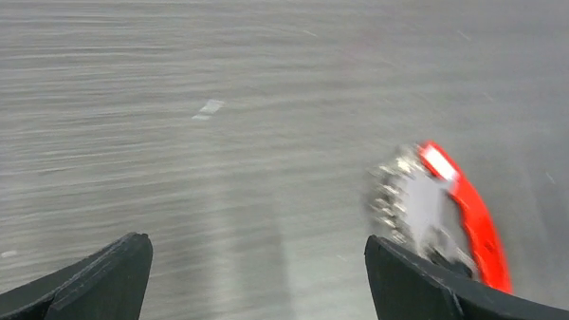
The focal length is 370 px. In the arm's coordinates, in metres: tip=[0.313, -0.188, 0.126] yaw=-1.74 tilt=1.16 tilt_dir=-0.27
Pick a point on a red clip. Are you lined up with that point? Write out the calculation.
Red clip: pixel (477, 221)
Going straight down, the gripper lands at: (225, 268)
Error right in the picture ≈ 0.201 m
Error up in the picture ≈ 0.038 m
Picture right, in the arm's axes = (cos(yaw), sin(yaw)) = (cos(-1.74), sin(-1.74)) = (-0.168, -0.986)
Picture up, in the arm's axes = (-sin(yaw), cos(yaw)) = (0.986, -0.168)
Move = error right · picture right + error up · picture up = 0.201 · (-0.168, -0.986) + 0.038 · (0.986, -0.168) = (0.004, -0.205) m
Goal = tip + move = (0.313, -0.188) + (0.004, -0.205) = (0.317, -0.393) m
Length of the move = √(0.004² + (-0.205)²) = 0.205 m
Lined up (within 0.02 m)? 0.205 ≥ 0.02, so no
